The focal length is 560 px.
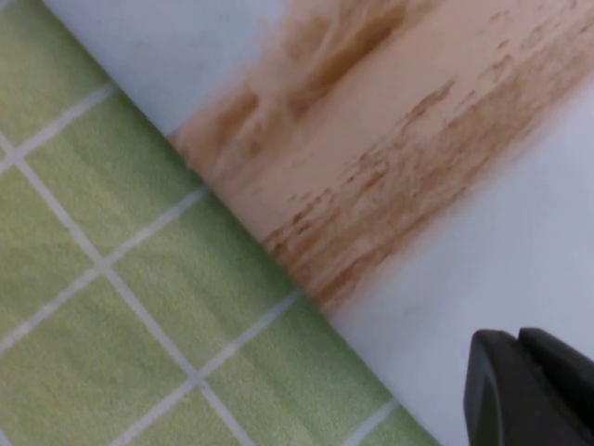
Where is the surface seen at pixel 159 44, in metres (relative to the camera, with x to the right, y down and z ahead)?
(-0.047, -0.065, 0.196)

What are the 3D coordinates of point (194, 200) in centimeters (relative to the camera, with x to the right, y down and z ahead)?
(-3.3, -1.0, 18.9)

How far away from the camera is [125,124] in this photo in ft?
0.632

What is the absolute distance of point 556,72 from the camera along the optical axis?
0.200 metres

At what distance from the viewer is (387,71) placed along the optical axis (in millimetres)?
198

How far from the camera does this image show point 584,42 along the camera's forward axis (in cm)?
20.2

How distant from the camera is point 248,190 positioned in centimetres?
18.9

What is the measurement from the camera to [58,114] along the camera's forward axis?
7.58 inches

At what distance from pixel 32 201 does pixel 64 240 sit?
1.7 cm

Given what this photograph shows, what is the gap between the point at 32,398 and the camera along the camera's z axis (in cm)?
17.6

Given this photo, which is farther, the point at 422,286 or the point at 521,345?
the point at 422,286

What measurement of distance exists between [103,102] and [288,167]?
0.067 metres

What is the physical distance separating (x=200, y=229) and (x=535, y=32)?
0.453ft

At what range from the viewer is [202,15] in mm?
199

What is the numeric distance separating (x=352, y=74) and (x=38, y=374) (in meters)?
0.143

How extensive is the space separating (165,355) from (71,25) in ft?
0.389

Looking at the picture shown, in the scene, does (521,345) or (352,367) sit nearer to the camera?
(521,345)

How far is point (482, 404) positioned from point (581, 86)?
142mm

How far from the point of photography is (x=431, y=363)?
180 mm

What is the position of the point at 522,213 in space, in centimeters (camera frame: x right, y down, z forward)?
(7.7, -0.6, 19.0)
